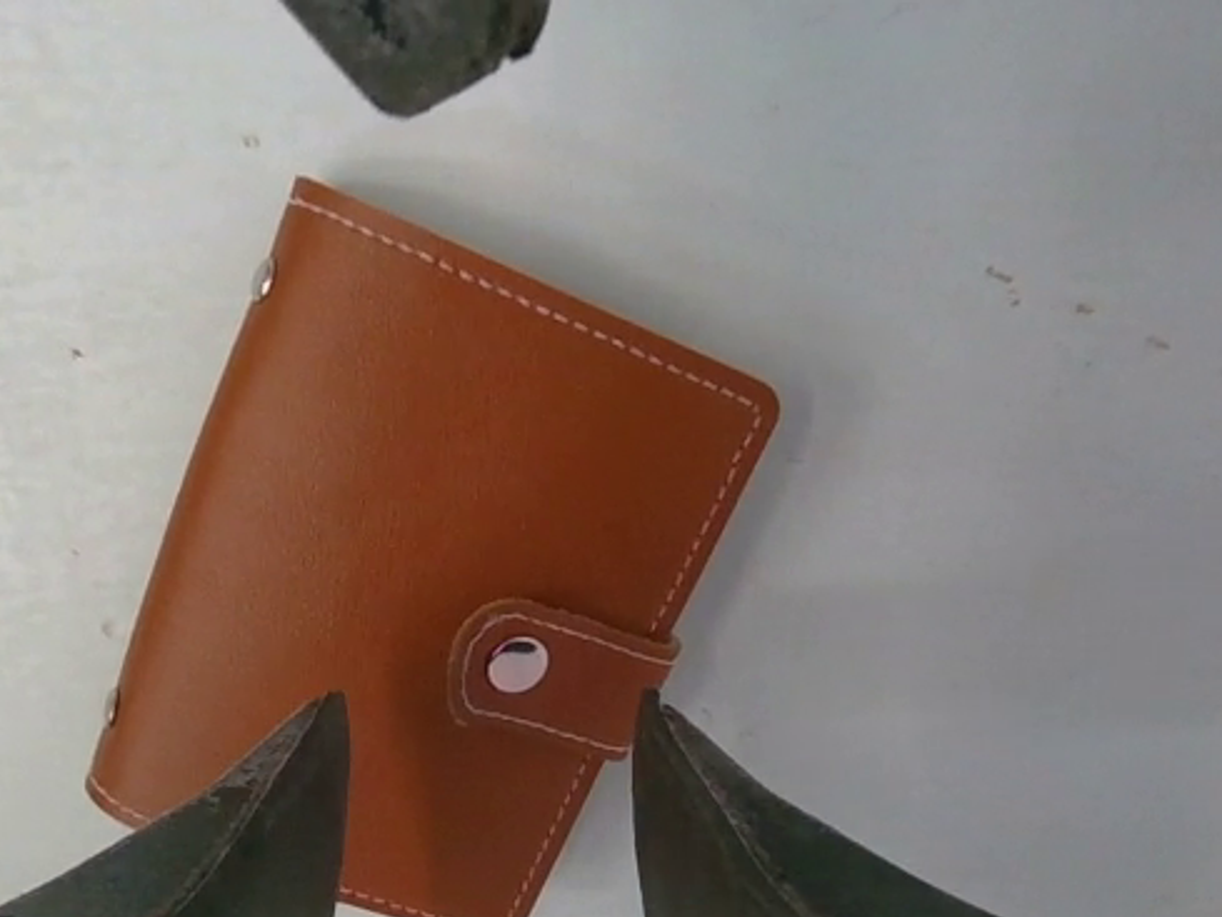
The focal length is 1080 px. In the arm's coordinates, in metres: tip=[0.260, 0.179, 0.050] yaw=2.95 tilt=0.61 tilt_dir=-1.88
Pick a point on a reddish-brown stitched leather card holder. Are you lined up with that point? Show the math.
Reddish-brown stitched leather card holder: at (471, 463)
Where the gripper would land if it went straight down: (479, 679)
Gap right in the image ≈ -0.001 m
Gap up in the image ≈ 0.033 m
Image right, in the arm's axes = (cos(yaw), sin(yaw)) = (cos(2.95), sin(2.95)) = (-0.982, 0.190)
Image up, in the arm's axes = (-sin(yaw), cos(yaw)) = (-0.190, -0.982)
Move = gap right × image right + gap up × image up = -0.001 × (-0.982, 0.190) + 0.033 × (-0.190, -0.982) = (-0.005, -0.033) m
New position = tip + move = (0.260, 0.179) + (-0.005, -0.033) = (0.255, 0.146) m
Distance to move = √((-0.005)² + (-0.033)²) = 0.033 m
Lined up (within 0.02 m)? 0.033 ≥ 0.02, so no
